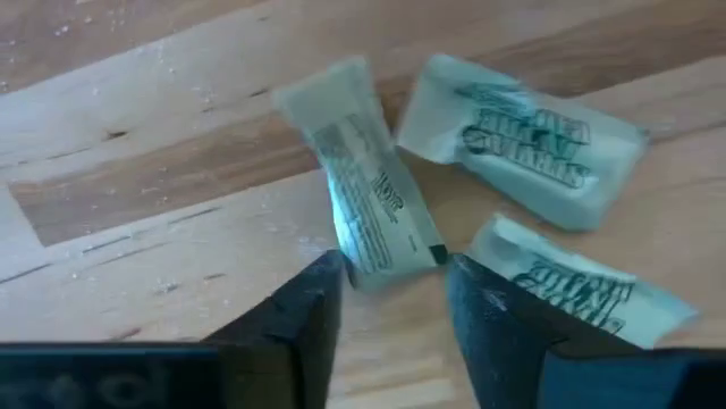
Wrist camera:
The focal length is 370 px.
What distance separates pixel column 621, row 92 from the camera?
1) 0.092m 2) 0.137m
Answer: 1)
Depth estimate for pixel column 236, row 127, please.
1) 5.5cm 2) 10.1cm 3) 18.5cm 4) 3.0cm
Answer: 2)
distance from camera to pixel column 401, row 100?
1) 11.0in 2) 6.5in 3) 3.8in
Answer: 3)
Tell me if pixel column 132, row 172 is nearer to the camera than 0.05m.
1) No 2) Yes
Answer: 1)
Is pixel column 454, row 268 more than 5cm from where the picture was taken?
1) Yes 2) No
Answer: 1)
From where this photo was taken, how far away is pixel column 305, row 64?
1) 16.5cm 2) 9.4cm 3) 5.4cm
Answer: 2)
